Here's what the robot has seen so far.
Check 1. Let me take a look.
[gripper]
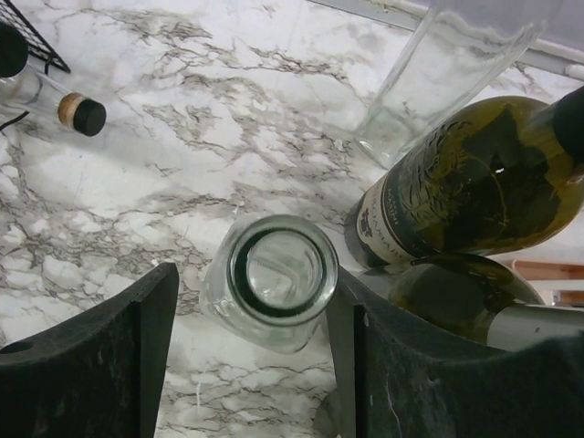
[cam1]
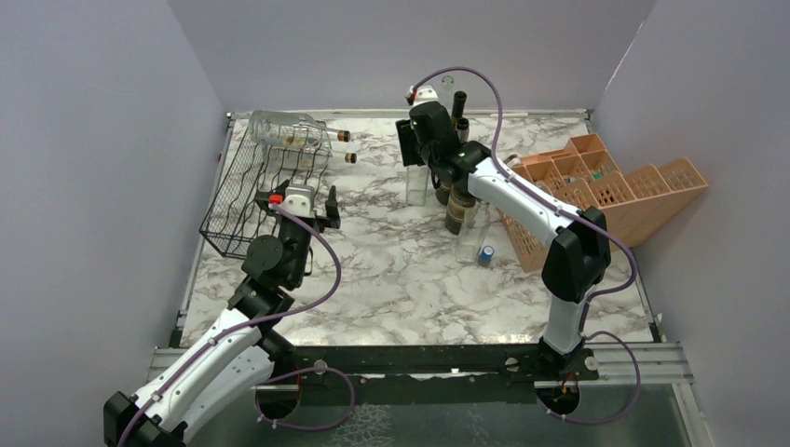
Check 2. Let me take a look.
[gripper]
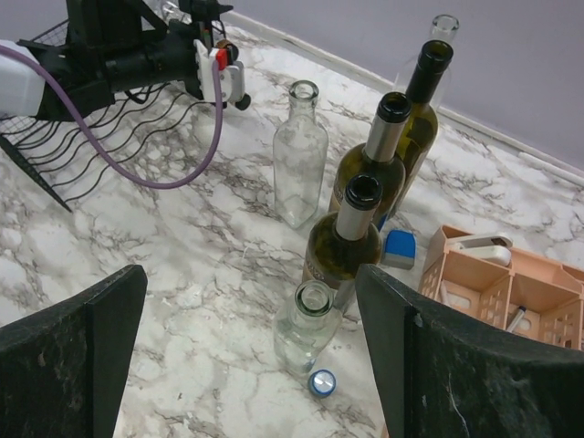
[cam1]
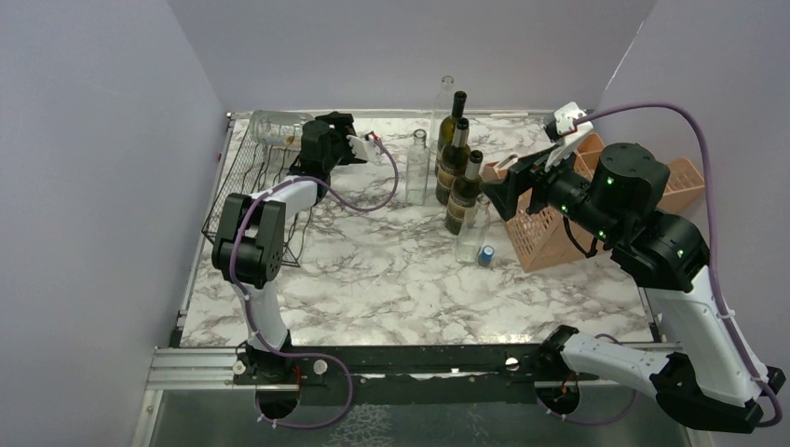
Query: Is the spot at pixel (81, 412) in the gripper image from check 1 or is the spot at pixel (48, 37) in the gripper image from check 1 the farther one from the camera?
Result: spot at pixel (48, 37) in the gripper image from check 1
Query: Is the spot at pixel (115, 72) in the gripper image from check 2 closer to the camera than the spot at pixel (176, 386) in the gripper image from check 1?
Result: no
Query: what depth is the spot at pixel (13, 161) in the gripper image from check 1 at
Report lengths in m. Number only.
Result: 0.353
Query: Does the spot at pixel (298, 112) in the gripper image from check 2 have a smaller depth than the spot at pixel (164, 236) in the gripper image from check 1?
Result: no
